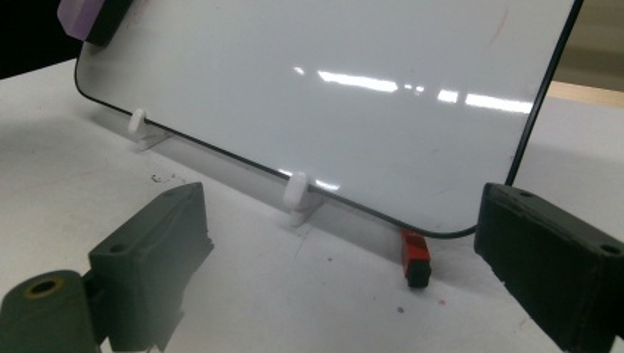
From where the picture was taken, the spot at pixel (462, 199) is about 158 mm away.
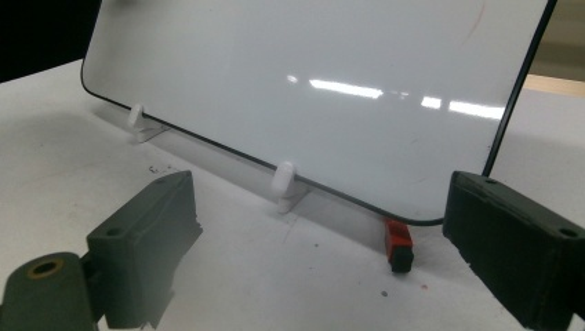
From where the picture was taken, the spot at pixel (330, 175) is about 180 mm away.
